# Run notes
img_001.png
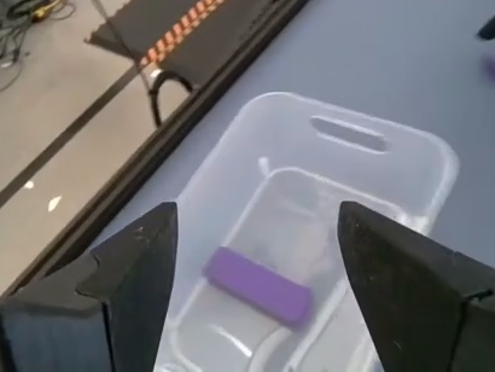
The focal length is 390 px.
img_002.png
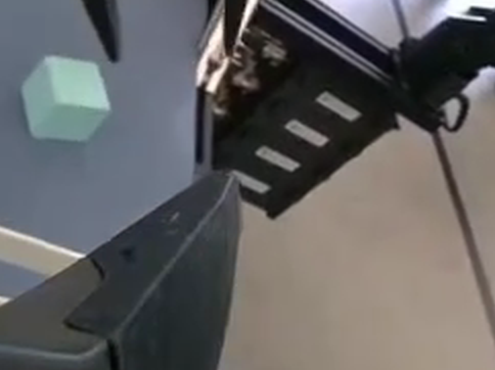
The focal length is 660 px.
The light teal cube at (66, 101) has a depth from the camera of 31.9 centimetres.
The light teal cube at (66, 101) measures 4.1 centimetres across.
